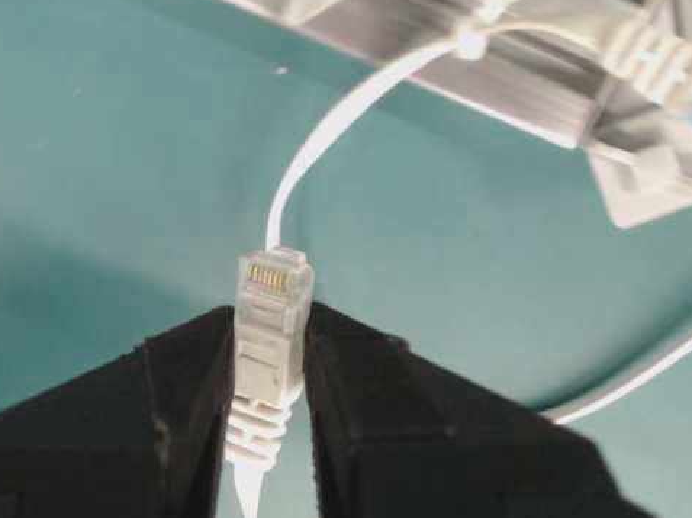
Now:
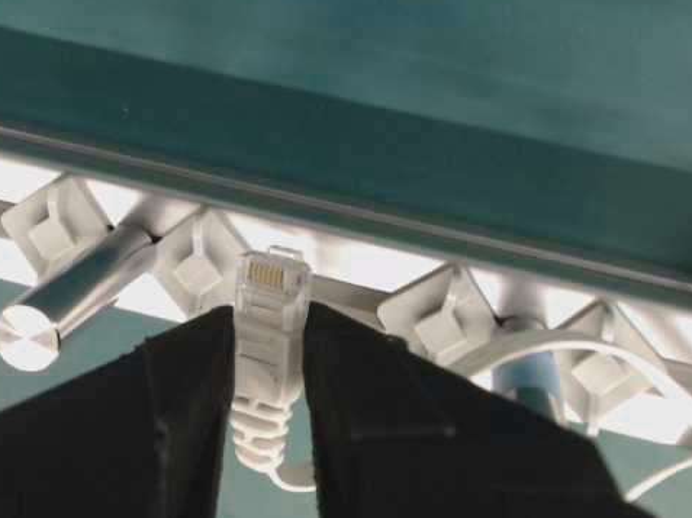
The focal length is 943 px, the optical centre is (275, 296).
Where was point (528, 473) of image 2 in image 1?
on the gripper
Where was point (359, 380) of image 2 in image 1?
on the gripper
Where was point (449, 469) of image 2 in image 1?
on the gripper
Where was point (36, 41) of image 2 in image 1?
out of view
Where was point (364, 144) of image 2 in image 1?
out of view
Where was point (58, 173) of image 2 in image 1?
out of view
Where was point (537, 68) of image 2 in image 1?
out of view
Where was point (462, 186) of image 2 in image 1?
out of view
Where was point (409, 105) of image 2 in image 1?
out of view
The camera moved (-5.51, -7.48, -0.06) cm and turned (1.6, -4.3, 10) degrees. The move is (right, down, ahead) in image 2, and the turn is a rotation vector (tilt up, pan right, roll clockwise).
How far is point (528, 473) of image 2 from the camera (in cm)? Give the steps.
In image 1: it moves with the camera, so can't triangulate
Depth by eye: about 8.4 cm
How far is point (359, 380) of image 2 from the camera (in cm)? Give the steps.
In image 1: it moves with the camera, so can't triangulate
Depth by eye: about 10.8 cm
